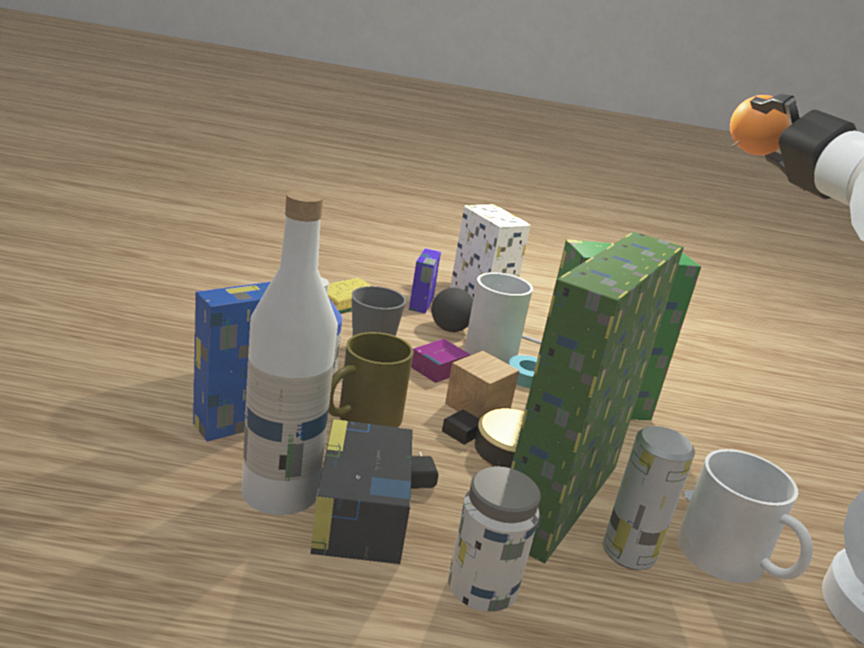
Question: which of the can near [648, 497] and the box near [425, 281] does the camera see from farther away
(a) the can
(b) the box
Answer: b

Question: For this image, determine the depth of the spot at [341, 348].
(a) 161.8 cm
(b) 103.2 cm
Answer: b

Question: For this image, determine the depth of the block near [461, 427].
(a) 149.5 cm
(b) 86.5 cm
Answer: b

